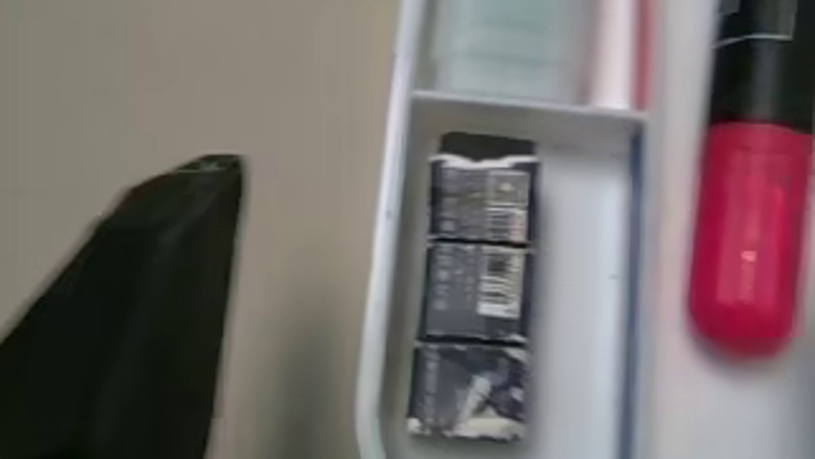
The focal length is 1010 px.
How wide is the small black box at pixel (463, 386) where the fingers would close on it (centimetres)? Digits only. 1.5
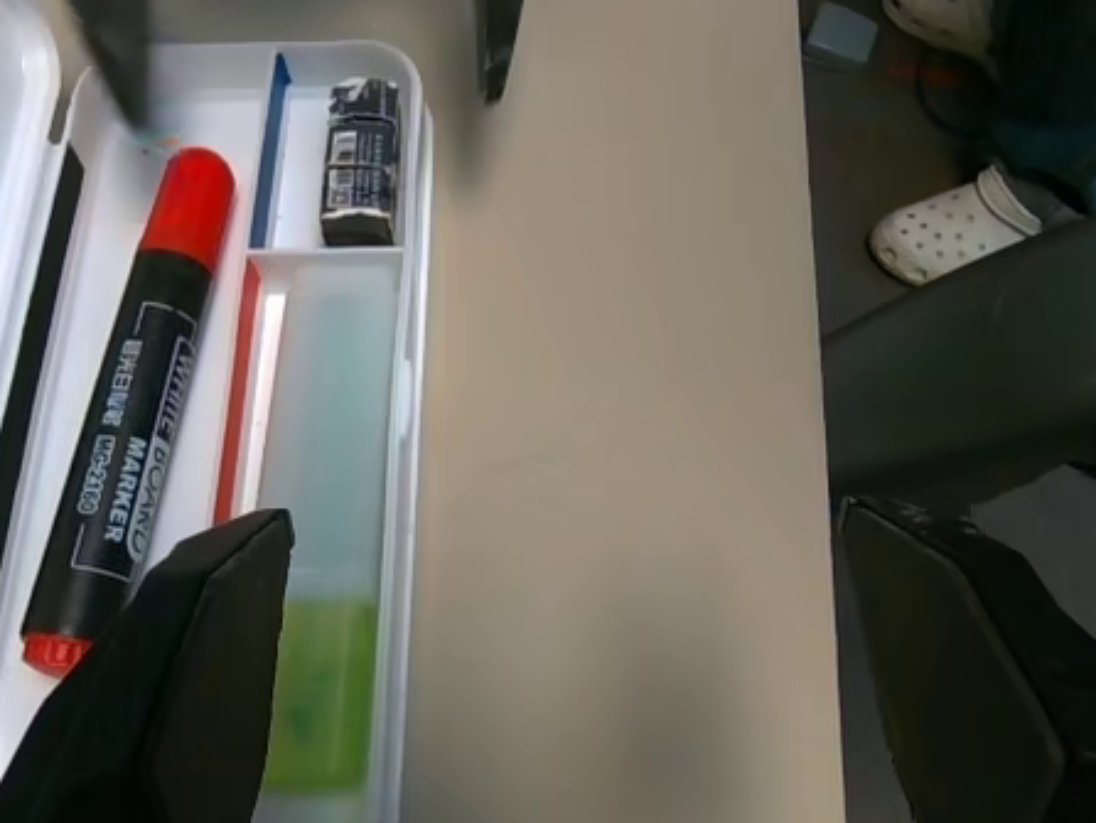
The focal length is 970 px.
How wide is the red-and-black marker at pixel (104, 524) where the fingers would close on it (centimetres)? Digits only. 1.8
